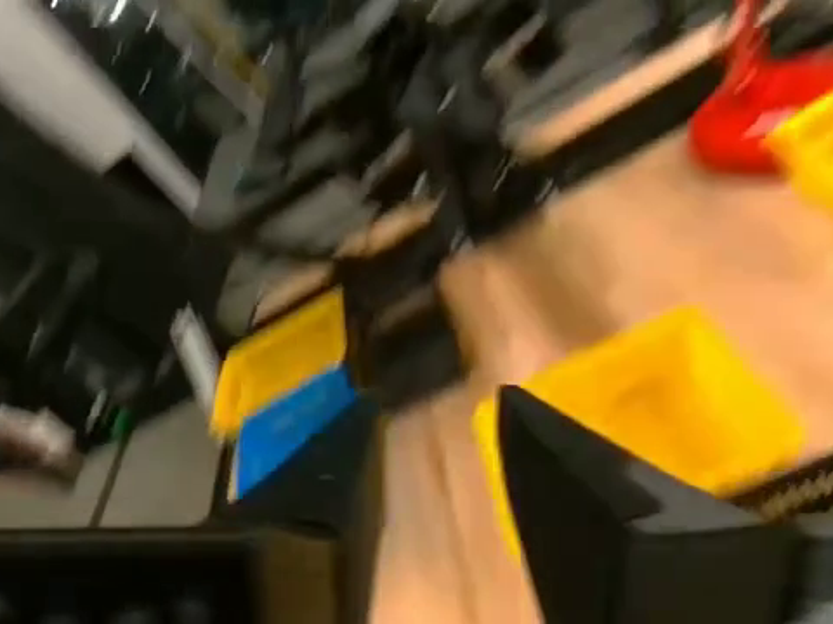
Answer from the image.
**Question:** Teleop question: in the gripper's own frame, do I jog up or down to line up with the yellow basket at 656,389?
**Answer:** down

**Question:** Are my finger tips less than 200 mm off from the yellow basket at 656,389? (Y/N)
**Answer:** N

